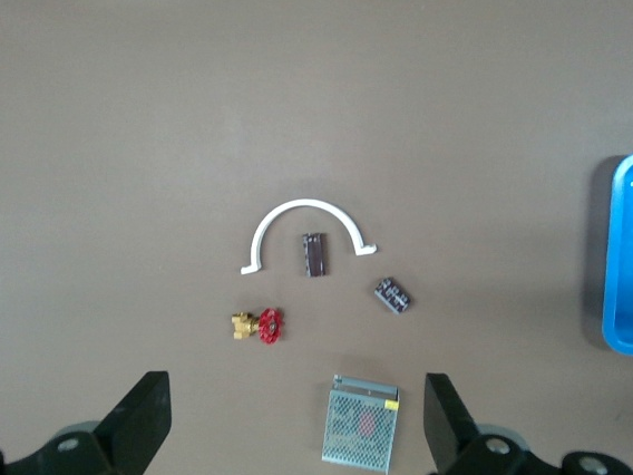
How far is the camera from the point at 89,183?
69.6 cm

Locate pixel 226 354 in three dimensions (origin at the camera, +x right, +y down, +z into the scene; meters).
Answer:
(-0.141, 0.184, 0.685)

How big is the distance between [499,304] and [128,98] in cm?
63.6

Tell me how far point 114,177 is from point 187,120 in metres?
0.153

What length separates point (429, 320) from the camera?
62.5 centimetres

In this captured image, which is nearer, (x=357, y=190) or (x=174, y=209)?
(x=357, y=190)

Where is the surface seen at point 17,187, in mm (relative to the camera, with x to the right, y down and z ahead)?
(-496, -82, 718)

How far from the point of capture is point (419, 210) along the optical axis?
612 mm

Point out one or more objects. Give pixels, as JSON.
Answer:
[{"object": "mesh box", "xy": [360, 422]}]

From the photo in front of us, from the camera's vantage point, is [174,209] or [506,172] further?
[174,209]

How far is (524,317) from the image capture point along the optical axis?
0.602 metres

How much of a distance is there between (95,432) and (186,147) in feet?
1.945

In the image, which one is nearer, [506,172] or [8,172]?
[506,172]

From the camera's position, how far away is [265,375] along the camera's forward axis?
0.678 meters

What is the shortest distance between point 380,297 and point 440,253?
0.106m

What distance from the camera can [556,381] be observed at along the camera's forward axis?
603 millimetres

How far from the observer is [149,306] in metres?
0.700

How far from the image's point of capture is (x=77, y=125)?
2.261ft
